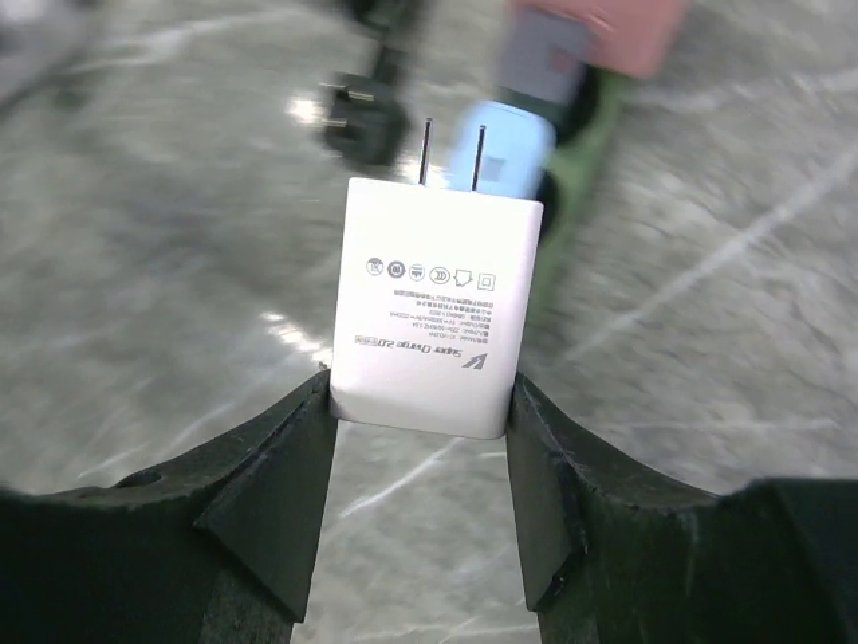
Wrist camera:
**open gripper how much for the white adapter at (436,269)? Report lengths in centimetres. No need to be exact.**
Best guess: 4 cm.

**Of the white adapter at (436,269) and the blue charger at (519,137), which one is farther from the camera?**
That's the blue charger.

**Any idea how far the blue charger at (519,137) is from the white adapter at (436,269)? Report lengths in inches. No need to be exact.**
3 in

